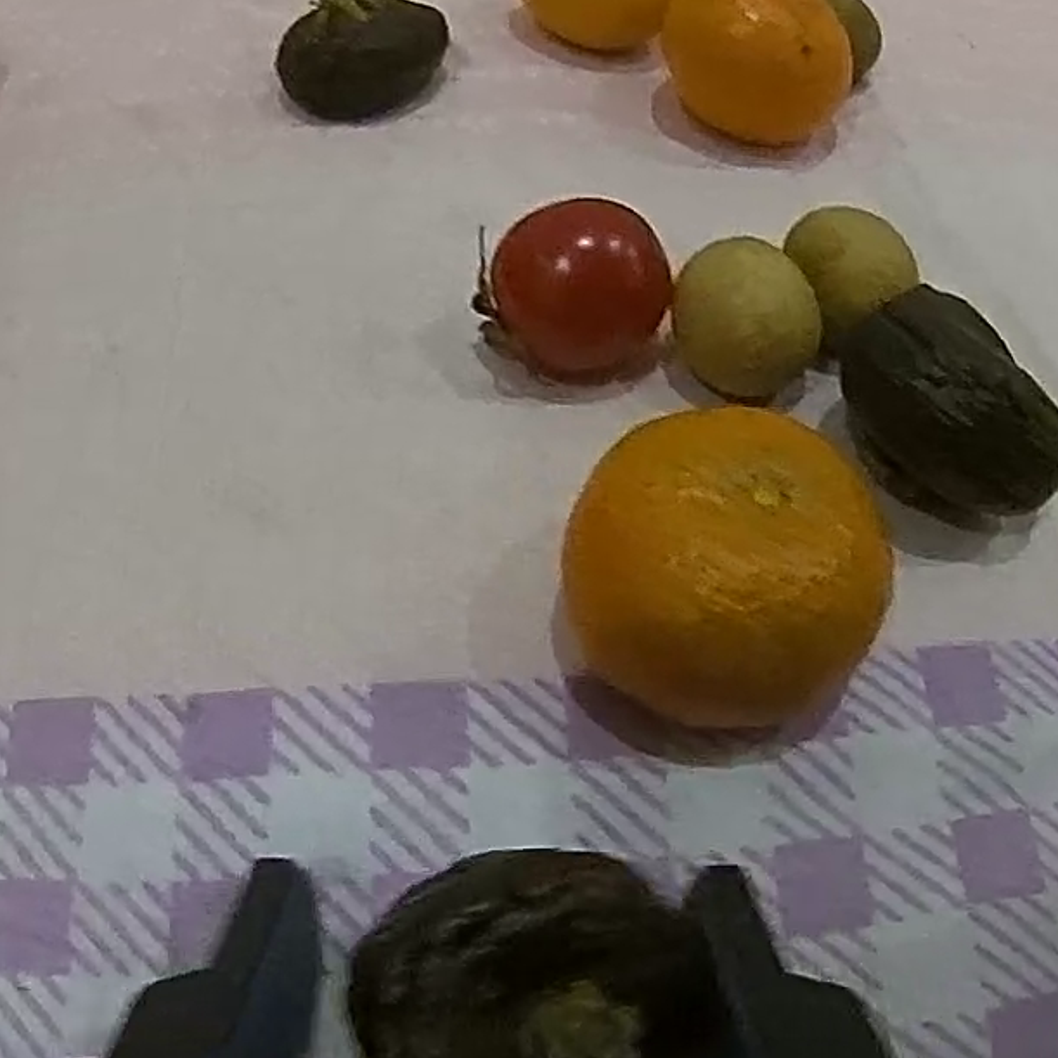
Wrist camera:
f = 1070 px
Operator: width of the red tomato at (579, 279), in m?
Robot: 0.028 m
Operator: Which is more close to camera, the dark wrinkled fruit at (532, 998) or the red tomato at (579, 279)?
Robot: The dark wrinkled fruit
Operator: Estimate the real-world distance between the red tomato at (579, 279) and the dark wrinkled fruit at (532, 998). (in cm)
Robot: 10.3 cm
